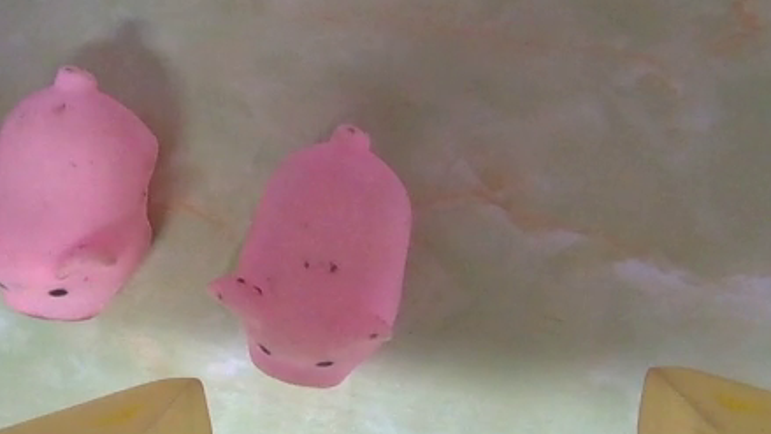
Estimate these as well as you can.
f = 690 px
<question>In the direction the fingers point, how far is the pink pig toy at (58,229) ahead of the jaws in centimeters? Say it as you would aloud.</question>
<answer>four centimetres</answer>
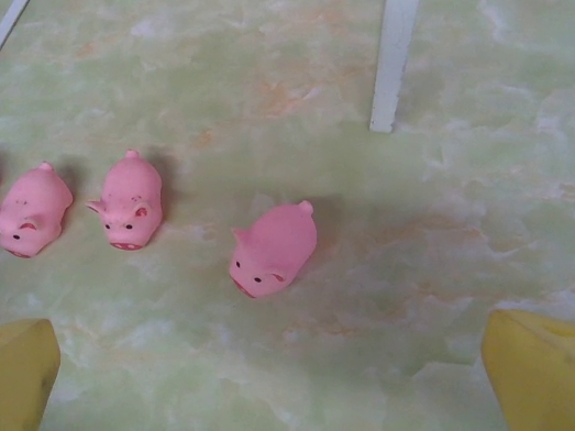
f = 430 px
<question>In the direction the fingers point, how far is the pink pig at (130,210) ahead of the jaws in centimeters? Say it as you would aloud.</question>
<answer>eleven centimetres</answer>
